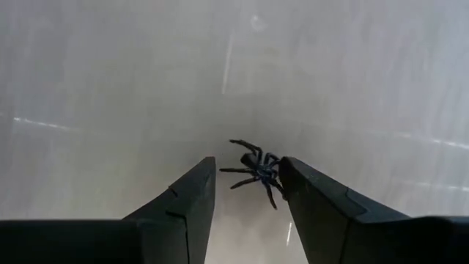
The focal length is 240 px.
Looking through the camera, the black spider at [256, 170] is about 4 inches away.
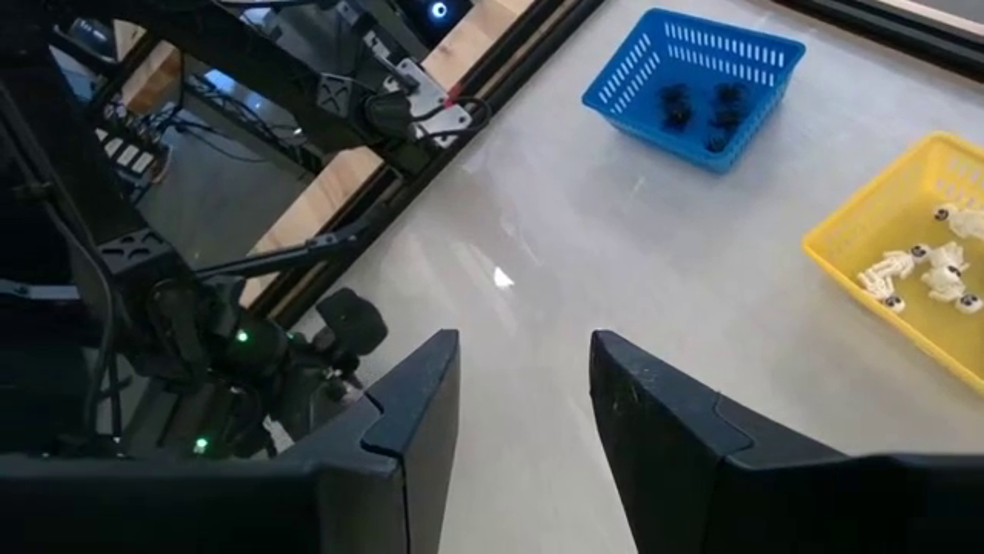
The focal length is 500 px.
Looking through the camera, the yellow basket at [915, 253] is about 13 inches away.
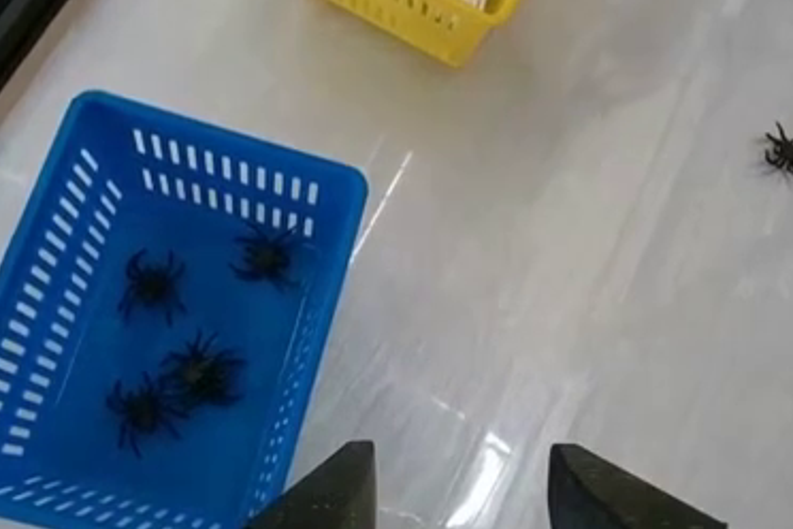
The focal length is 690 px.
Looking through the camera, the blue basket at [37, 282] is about 10 inches away.
